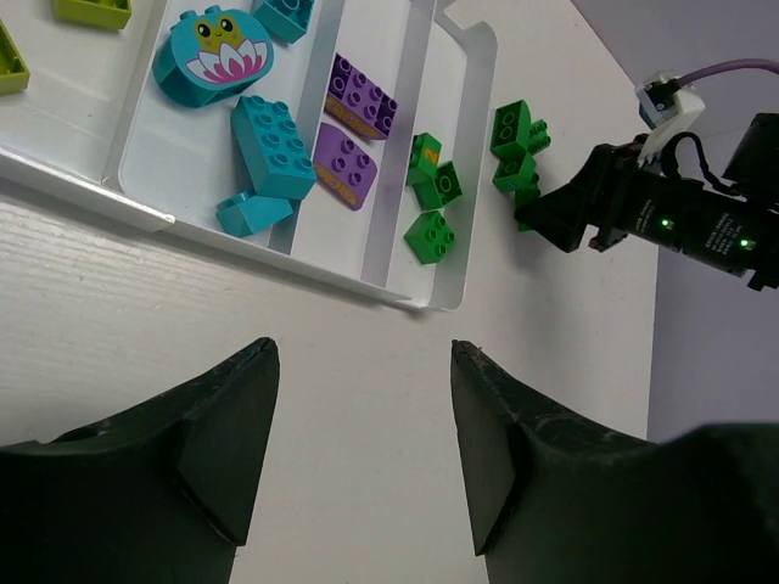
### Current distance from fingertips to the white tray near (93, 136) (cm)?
20.5

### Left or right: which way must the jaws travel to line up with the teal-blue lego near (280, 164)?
left

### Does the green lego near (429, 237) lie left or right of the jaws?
right

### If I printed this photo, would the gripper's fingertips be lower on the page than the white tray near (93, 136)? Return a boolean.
True

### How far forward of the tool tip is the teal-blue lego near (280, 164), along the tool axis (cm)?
14.3

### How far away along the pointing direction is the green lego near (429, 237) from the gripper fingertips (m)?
0.198

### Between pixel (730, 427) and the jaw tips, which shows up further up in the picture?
The jaw tips

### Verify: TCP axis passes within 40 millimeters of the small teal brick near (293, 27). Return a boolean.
False

